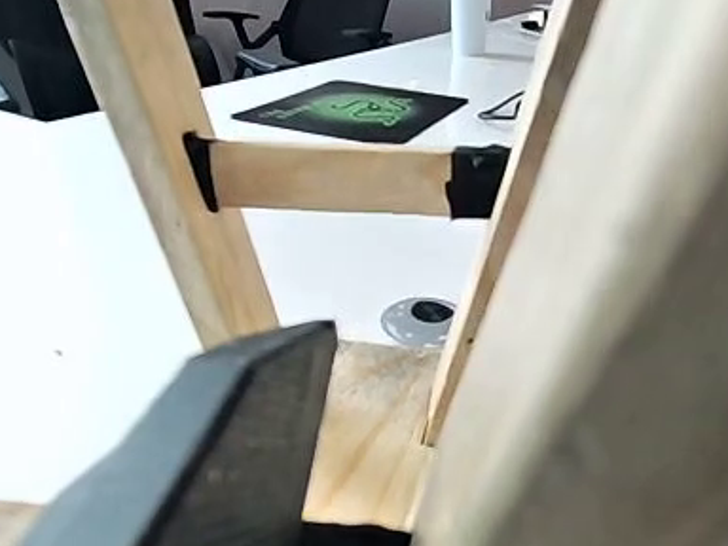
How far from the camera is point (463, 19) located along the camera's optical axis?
948 millimetres

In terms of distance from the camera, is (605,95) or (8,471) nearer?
(605,95)

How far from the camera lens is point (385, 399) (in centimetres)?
25.5

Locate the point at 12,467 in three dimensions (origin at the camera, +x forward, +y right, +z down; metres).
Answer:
(0.247, -0.136, 0.077)

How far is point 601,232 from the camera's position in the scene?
1.60 inches

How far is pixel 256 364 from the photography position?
7.3cm

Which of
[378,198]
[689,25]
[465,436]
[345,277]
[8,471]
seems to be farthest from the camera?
[345,277]

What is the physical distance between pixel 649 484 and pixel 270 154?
179 millimetres

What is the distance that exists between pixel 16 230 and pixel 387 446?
310mm

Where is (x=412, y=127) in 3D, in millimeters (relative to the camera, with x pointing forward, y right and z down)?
(634, 54, -156)

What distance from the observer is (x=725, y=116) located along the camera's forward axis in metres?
0.033

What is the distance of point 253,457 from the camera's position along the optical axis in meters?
0.070

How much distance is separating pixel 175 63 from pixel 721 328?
200 millimetres

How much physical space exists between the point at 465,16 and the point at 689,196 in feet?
3.319

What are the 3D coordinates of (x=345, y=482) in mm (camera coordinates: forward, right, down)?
(215, -7, 79)

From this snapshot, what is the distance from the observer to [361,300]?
1.072 feet

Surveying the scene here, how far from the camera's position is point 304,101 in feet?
2.393

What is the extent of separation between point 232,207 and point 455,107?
1.708 ft

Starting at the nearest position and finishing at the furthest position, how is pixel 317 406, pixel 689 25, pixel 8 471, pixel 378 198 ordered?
pixel 689 25 < pixel 317 406 < pixel 378 198 < pixel 8 471

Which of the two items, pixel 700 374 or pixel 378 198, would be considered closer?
pixel 700 374

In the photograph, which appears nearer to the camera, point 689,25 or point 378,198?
point 689,25

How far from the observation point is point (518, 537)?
5.2 cm
